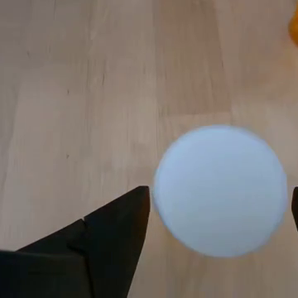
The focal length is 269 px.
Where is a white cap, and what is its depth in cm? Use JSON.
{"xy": [220, 190], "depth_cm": 9.2}
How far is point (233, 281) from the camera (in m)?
0.139
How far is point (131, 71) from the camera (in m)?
0.184
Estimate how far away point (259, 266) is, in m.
0.141
